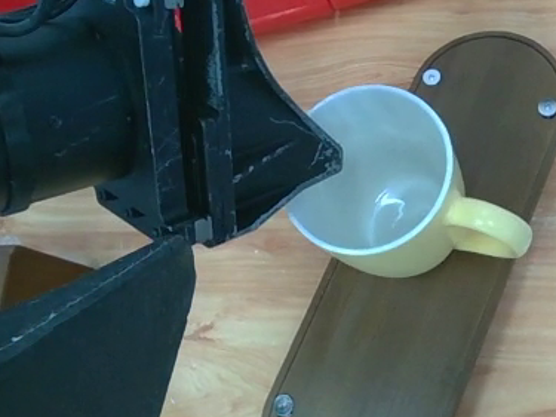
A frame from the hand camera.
Would point x=488, y=134 be farther from the viewpoint than point x=20, y=204?
A) No B) Yes
-> B)
Would point x=212, y=270 be farther from the viewpoint than point x=243, y=33?
A) Yes B) No
-> A)
Would point x=82, y=40 be farther from the viewpoint than point x=303, y=226?
A) Yes B) No
-> B)
the depth at point x=97, y=3?
A) 0.21 m B) 0.42 m
-> A)
Measure the straight-line distance from point x=212, y=270 to point x=20, y=204.
A) 0.24 m B) 0.51 m
-> A)
If you stretched a string from point x=243, y=33 straight to point x=82, y=40, how long would it be?
A) 0.02 m B) 0.03 m C) 0.05 m D) 0.07 m
-> C)
